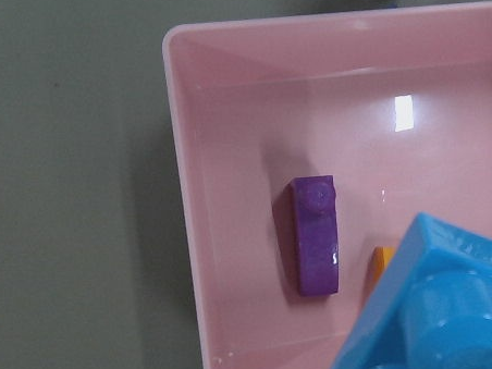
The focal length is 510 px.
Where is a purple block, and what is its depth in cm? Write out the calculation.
Pixel: (314, 193)
Edges: (312, 176), (321, 294)
Size in the image = sqrt((321 - 312)^2 + (294 - 176)^2) = 118 px
True size: about 9.4 cm
Distance from the camera = focal length * true size / size in the image = 510 * 9.4 / 118 = 40.6 cm
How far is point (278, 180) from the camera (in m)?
0.42
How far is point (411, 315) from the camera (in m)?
0.12
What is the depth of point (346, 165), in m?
0.43
